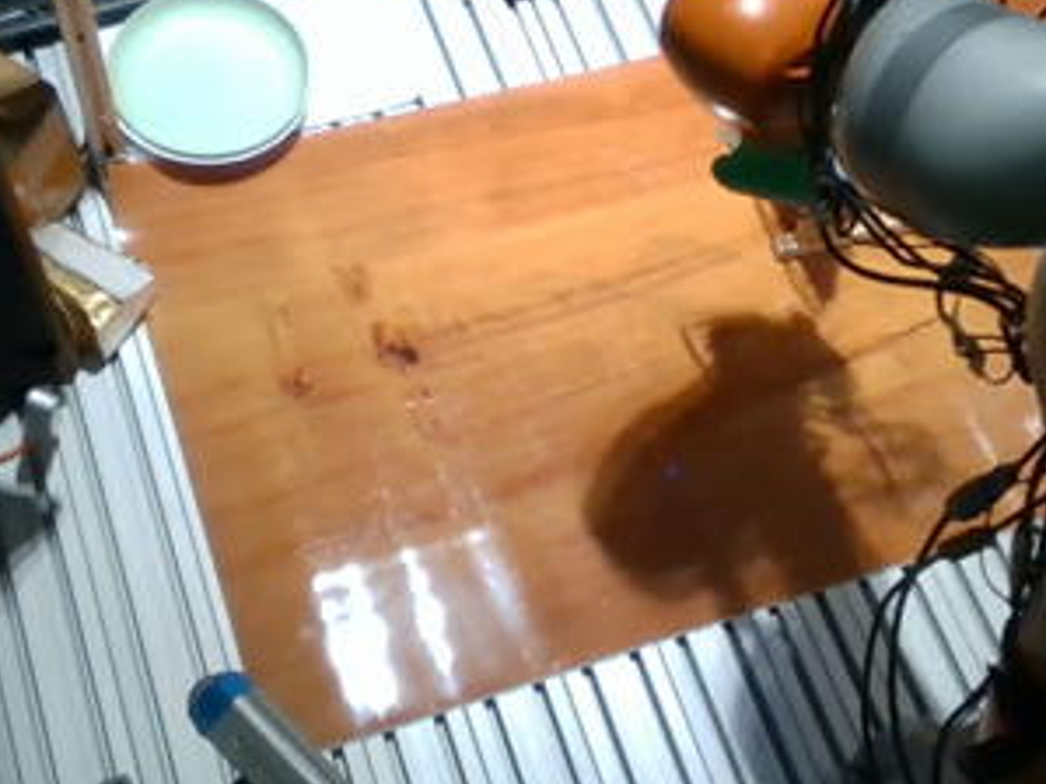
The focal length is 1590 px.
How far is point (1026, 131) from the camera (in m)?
0.84
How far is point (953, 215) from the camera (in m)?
0.87
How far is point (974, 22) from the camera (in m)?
0.88
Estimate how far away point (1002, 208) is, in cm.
86.2
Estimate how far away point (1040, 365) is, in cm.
76.5
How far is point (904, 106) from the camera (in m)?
0.88
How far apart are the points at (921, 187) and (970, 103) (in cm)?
5.2
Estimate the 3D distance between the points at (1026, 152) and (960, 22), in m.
0.09
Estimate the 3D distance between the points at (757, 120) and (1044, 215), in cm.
24.1
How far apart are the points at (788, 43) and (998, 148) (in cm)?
19.8
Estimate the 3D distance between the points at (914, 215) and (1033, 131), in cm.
8.5
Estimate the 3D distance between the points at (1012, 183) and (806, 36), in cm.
20.8
